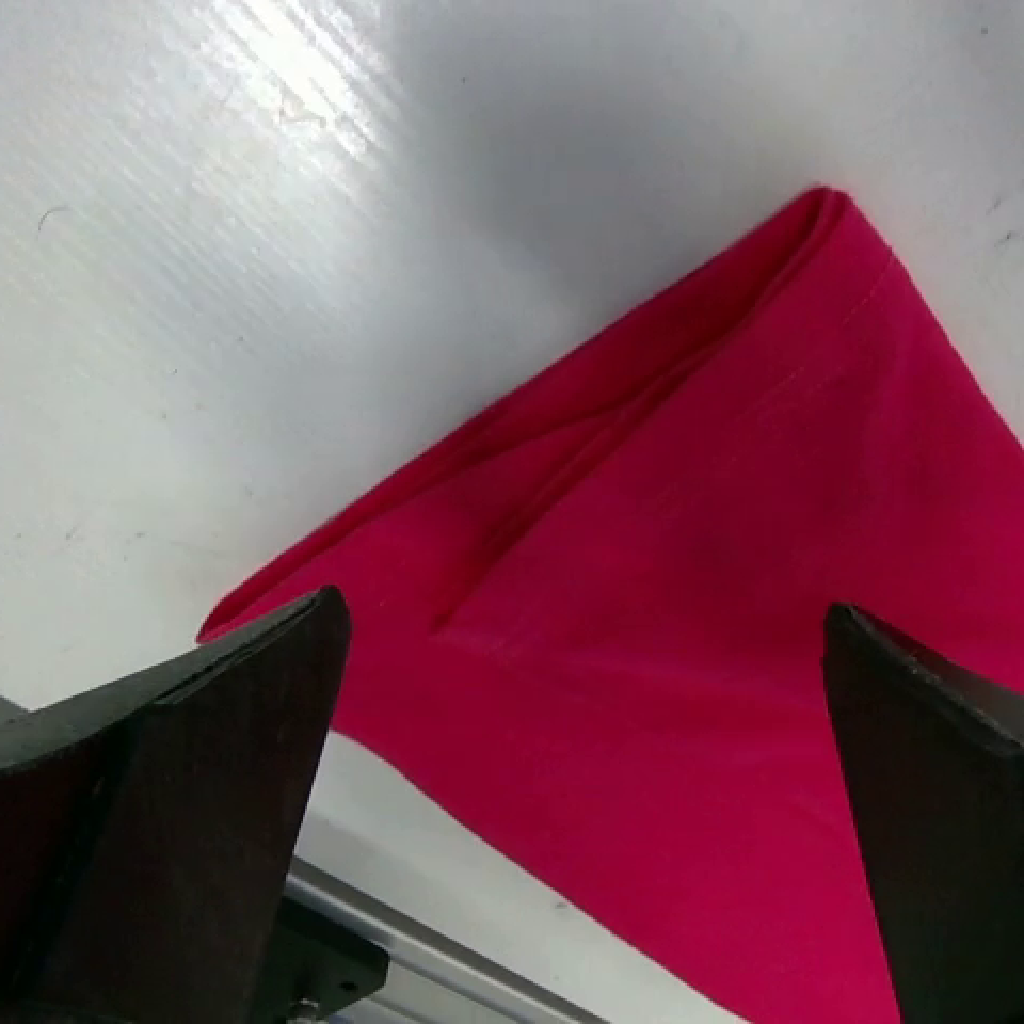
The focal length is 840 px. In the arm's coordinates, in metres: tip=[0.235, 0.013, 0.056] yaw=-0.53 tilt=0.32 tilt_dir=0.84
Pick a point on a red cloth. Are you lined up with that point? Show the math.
Red cloth: at (592, 585)
Where the gripper would land: (578, 485)
Error right in the picture ~ 0.002 m
Error up in the picture ~ -0.029 m
Picture right, in the arm's axes = (cos(yaw), sin(yaw)) = (cos(-0.53), sin(-0.53)) = (0.863, -0.506)
Picture up, in the arm's axes = (-sin(yaw), cos(yaw)) = (0.506, 0.863)
Move = error right * picture right + error up * picture up = 0.002 * (0.863, -0.506) + (-0.029) * (0.506, 0.863) = (-0.013, -0.026) m
New position = tip + move = (0.235, 0.013) + (-0.013, -0.026) = (0.222, -0.013) m
Distance to move = sqrt((-0.013)**2 + (-0.026)**2) = 0.029 m
Lined up (within 0.02 m)? 0.029 >= 0.02, so no
